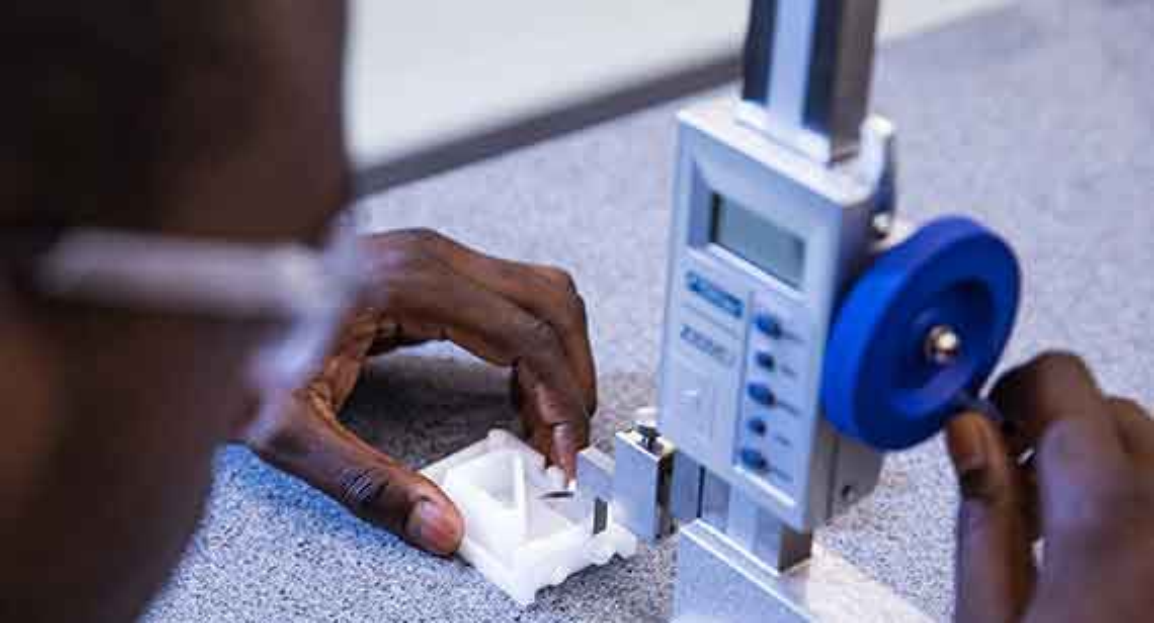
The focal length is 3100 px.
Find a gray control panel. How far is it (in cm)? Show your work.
Location: (762, 316)
Opposite edges: (729, 102), (782, 518)
Apparent span = sqrt((782 - 729)^2 + (518 - 102)^2) = 419 px
True span ≈ 13.7 cm
Distance from the camera = focal length * true span / apparent span = 3100 * 13.7 / 419 = 101.4 cm
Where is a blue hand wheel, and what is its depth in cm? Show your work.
Location: (920, 332)
Opposite edges: (849, 435), (991, 231)
Apparent span = sqrt((991 - 849)^2 + (435 - 231)^2) = 249 px
True span ≈ 8.0 cm
Distance from the camera = focal length * true span / apparent span = 3100 * 8.0 / 249 = 99.6 cm
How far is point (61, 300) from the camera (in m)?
0.818
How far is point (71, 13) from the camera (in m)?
0.791
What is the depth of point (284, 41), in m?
0.830
